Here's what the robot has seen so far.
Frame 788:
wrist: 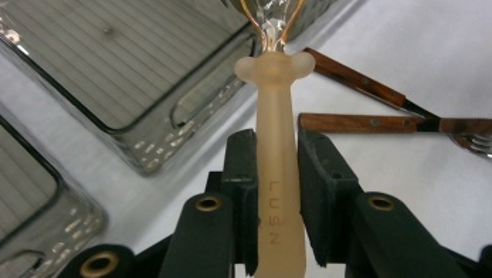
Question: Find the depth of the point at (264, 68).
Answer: about 8.7cm

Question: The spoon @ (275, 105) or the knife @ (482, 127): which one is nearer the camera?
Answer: the spoon

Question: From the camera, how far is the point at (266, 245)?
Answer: about 8.6cm

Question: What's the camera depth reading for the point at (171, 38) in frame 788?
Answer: about 28.1cm

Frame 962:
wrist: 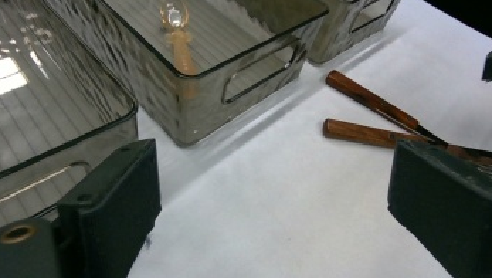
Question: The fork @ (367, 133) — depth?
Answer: about 27.1cm

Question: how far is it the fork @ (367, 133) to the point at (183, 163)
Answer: about 16.1cm

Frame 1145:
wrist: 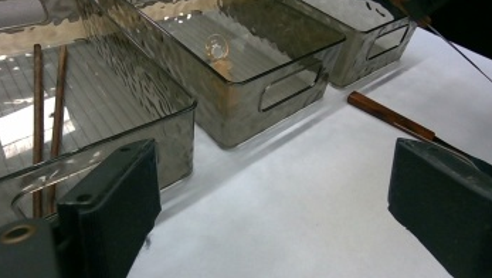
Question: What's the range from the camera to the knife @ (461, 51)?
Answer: about 47.8cm

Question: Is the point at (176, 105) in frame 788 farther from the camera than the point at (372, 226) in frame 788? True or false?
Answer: true

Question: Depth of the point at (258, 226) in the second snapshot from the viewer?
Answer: about 21.5cm

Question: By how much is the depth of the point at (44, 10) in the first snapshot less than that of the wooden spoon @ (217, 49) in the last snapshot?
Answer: 11.8cm

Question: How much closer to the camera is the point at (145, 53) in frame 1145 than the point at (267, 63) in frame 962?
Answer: 6.5cm

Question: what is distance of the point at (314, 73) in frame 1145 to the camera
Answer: about 31.2cm

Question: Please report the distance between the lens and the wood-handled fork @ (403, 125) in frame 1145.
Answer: about 32.8cm

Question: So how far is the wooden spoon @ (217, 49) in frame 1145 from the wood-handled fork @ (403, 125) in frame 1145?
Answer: about 24.4cm

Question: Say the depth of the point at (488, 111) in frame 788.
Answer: about 27.2cm

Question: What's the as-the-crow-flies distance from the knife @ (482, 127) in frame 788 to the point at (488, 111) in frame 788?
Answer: about 2.8cm

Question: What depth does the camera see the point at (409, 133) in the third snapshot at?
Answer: about 32.9cm

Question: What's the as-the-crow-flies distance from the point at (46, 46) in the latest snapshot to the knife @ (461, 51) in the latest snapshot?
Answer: about 59.2cm

